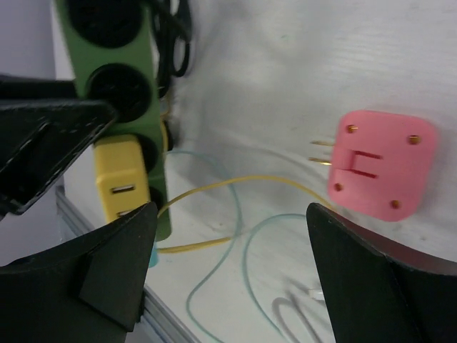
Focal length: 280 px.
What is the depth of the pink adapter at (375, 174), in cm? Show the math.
Actual span: about 6.4 cm
Edges: (365, 213), (393, 114)
Span in pixels = sqrt((393 - 365)^2 + (213 - 114)^2) = 103 px
Depth = focal length * actual span / span in pixels = 280 * 6.4 / 103 = 17.4 cm
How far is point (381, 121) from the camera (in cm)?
16.6
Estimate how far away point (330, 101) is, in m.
0.200
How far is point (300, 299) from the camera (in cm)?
24.8
